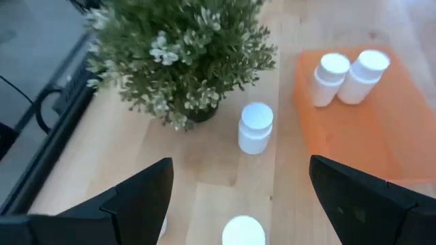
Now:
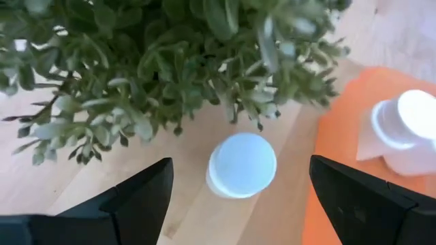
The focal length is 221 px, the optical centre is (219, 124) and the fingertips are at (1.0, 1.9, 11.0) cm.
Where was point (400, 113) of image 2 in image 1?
[325, 67]
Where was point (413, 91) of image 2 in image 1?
[326, 55]
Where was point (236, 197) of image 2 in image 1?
[259, 138]
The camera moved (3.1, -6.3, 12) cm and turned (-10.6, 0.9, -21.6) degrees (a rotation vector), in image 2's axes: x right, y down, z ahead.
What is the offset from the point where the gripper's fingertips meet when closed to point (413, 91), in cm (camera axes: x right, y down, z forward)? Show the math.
In image 1: (326, 55)
Lens distortion: small
Corrected for the turn = (326, 55) rotated by (10.6, -0.9, 21.6) degrees = (355, 56)
Disparity in x = 355 - 413 = -58 px
Pixels from centre = 355 - 219 = 136 px
Depth = (focal length * move right - pixels from centre * move ahead) / disparity = (221 * 3.1 - 136 * 12) / (-58) = (685.1 - 1632) / (-58) = -946.9 / (-58) = 16.3 cm
Right of the camera ≈ 14.5 cm
Down from the camera ≈ -2.5 cm
From the fingertips = (right, down, depth) - fingertips = (14.5, -2.5, 16.3) - (1.0, 1.9, 11.0) = (13.5, -4.4, 5.3) cm
Between the fingers? no
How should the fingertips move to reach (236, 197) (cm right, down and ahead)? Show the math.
In image 1: (259, 138)
Lens distortion: small
Corrected for the turn = (259, 138) rotated by (10.6, -0.9, 21.6) degrees = (255, 111)
Disparity in y = 111 - 197 = -86 px
Pixels from centre = 111 - 124 = -13 px
Depth = (focal length * move down - pixels from centre * move ahead) / disparity = (221 * (-6.3) - (-13) * 12) / (-86) = (-1392.3 - (-156)) / (-86) = -1236.3 / (-86) = 14.4 cm
Right of the camera = (x - centre x) * depth / focal length = (236 - 219) * 14.4 / 221 = 1.1 cm
Down from the camera = (y - centre y) * depth / focal length = (197 - 124) * 14.4 / 221 = 4.8 cm
From the fingertips = (right, down, depth) - fingertips = (1.1, 4.8, 14.4) - (1.0, 1.9, 11.0) = (0.1, 2.9, 3.4) cm
Between the fingers? no
